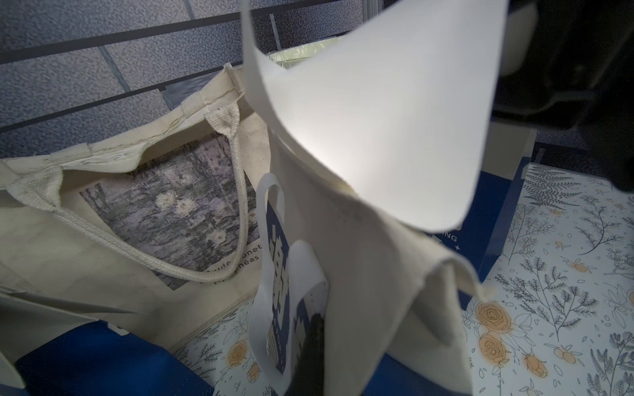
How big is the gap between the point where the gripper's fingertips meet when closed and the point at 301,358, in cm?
2.7

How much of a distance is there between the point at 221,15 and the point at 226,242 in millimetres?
469

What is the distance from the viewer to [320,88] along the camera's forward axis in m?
0.055

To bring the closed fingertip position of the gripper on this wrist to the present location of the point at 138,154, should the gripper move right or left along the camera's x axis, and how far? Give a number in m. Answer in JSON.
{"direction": "left", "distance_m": 0.202}

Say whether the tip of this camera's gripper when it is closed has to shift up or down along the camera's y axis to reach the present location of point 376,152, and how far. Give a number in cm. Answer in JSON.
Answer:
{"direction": "up", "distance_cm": 6.0}

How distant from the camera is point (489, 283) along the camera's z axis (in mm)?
328

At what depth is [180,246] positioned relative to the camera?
0.308 metres

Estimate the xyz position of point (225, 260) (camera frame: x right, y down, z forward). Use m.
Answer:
(-0.151, 0.094, 0.352)

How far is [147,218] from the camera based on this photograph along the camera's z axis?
0.909 feet

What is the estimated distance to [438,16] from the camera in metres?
0.054

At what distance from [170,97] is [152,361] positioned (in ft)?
1.531

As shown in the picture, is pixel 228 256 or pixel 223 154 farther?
pixel 228 256

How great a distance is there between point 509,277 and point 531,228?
0.118m

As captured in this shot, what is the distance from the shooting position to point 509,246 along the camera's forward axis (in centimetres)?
36.8

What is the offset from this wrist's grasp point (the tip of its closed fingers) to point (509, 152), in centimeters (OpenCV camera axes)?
(16.1, -8.6, 9.5)

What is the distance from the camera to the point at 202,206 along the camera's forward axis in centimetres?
31.2

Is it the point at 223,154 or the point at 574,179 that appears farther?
the point at 574,179

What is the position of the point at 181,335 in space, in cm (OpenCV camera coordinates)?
(-21.0, 19.6, 33.6)

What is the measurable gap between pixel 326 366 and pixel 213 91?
405mm

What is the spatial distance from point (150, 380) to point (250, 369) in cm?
12.0

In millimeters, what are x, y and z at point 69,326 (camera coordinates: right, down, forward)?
(-178, 86, 158)

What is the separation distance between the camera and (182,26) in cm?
45.3

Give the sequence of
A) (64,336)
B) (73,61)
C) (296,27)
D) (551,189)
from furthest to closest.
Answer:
(296,27)
(551,189)
(73,61)
(64,336)

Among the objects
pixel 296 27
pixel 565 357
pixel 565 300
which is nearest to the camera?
pixel 565 357

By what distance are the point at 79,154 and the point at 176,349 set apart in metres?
0.292

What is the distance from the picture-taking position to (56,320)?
15.0 cm
